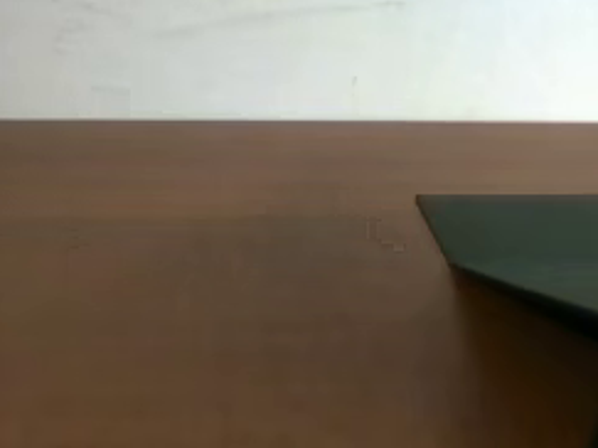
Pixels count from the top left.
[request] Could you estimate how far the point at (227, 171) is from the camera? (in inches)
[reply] about 21.6 in
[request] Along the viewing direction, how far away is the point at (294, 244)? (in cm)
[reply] about 47.2 cm
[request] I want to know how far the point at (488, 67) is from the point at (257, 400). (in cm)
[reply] about 37.9 cm
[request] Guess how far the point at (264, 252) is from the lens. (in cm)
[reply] about 46.1 cm
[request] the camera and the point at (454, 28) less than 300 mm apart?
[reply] no
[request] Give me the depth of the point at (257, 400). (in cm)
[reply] about 35.6 cm
